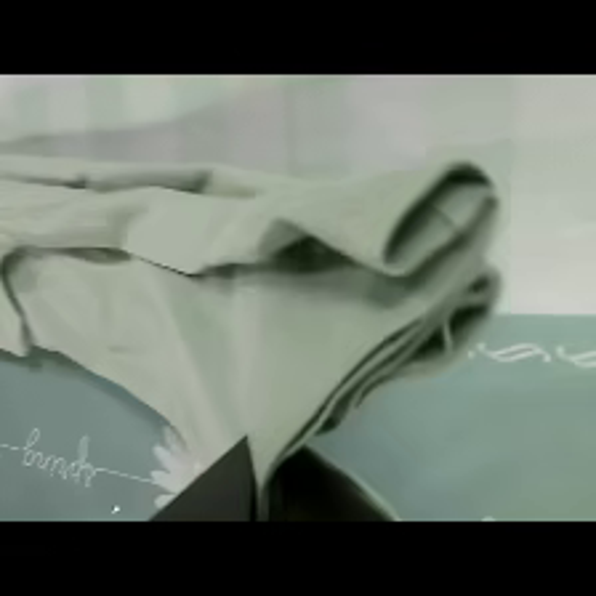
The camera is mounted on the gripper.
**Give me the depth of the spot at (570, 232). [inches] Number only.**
10.9

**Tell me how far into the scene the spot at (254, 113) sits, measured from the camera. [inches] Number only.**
14.0

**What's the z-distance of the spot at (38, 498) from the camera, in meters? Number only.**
0.534

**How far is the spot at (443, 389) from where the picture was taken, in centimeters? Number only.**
32.4

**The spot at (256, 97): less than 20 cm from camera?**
no

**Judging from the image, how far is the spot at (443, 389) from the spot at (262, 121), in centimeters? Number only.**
18.3

